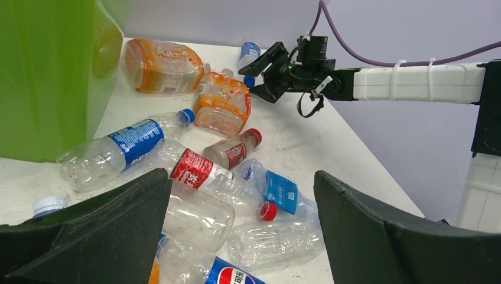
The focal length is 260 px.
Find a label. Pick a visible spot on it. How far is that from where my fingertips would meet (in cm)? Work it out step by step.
Where the fingertips would meet: at (240, 174), depth ≈ 14.9 cm
Label: at (136, 139), depth ≈ 38.1 cm
Ahead = object depth - fingertip depth = 38.1 - 14.9 = 23.2 cm
Right of the fingertips ≈ -16.3 cm
Down from the fingertips ≈ -2.6 cm
Total distance = sqrt(ahead^2 + right^2 + down^2) = sqrt(23.2^2 + (-16.3)^2 + (-2.6)^2) = 28.5 cm
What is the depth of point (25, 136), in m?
0.307
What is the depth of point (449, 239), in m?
0.047
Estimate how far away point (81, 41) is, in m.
0.230
